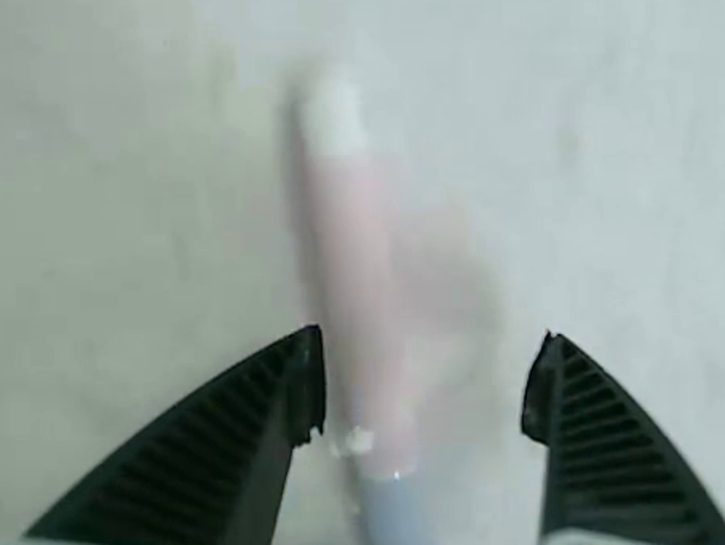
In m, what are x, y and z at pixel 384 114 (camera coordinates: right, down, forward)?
(0.004, -0.032, 0.142)

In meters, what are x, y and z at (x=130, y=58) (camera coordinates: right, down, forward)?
(-0.045, -0.041, 0.137)

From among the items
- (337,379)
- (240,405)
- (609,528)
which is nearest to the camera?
(609,528)

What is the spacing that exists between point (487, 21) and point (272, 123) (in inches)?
1.87

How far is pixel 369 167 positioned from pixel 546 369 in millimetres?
55

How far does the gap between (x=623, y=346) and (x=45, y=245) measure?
117 mm

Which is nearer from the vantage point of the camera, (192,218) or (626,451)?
(626,451)

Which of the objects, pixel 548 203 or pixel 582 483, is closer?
pixel 582 483

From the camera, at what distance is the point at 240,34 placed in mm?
138

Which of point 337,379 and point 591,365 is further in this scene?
point 337,379

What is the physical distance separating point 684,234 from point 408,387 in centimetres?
6.4

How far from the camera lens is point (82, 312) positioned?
0.465 feet

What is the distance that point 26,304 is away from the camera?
142 millimetres

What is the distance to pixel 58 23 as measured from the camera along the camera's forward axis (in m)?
0.14

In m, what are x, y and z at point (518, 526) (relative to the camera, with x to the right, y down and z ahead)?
(0.032, 0.053, 0.153)

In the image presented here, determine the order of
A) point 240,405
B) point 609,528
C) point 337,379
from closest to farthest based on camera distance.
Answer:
point 609,528 < point 240,405 < point 337,379

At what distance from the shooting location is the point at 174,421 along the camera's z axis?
10.6cm

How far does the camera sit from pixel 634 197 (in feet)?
0.48

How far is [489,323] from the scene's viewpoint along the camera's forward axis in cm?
14.8

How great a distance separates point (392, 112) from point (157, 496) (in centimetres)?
8.4

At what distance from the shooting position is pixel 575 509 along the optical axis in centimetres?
8.3

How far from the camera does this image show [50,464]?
0.15m

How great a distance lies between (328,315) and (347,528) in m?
0.04
